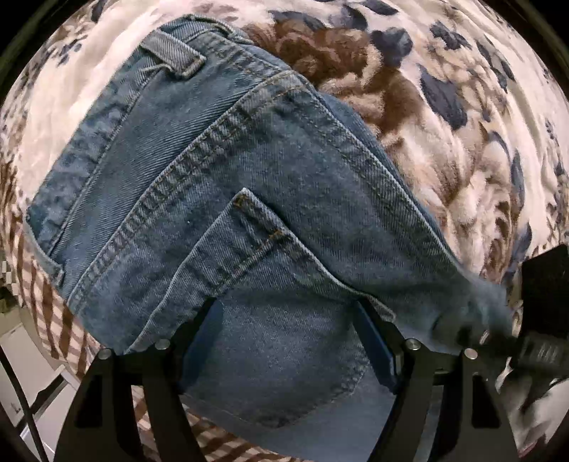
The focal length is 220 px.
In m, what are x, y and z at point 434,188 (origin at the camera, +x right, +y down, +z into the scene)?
(0.088, -0.033, 0.102)

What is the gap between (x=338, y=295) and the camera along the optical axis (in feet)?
0.343

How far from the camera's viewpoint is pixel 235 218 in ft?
0.294

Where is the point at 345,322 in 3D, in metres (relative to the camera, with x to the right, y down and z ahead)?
(0.034, 0.043, 0.111)

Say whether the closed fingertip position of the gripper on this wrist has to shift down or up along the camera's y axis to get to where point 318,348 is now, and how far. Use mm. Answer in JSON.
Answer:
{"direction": "down", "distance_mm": 26}

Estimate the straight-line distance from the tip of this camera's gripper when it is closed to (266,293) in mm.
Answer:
30

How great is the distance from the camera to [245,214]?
0.089 m

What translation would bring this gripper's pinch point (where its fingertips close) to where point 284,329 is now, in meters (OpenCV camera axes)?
(0.001, 0.011, -0.019)

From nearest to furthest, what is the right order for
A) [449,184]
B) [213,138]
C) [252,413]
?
1. [213,138]
2. [449,184]
3. [252,413]

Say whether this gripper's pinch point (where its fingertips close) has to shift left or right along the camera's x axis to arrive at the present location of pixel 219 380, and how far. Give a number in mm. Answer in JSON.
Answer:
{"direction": "left", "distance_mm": 42}

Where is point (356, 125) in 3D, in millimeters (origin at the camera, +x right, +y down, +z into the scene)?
(30, -48, 76)

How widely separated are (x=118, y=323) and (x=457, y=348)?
244 millimetres

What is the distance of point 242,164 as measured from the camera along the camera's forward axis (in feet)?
0.277

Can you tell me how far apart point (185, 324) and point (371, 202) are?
9.5 centimetres

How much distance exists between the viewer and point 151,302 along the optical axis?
0.342 feet

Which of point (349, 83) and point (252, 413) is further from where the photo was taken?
point (252, 413)

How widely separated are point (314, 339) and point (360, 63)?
16.0cm

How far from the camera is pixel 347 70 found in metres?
0.087

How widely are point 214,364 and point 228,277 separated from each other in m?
0.062

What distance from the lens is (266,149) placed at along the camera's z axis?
81 mm

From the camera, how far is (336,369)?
0.119 m

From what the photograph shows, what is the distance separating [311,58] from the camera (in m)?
0.086

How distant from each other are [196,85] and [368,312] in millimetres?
130

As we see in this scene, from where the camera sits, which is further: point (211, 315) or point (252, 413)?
point (252, 413)

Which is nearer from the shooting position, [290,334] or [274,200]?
[274,200]

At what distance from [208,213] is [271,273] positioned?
3.9 centimetres

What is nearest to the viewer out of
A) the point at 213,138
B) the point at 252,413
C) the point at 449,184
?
the point at 213,138
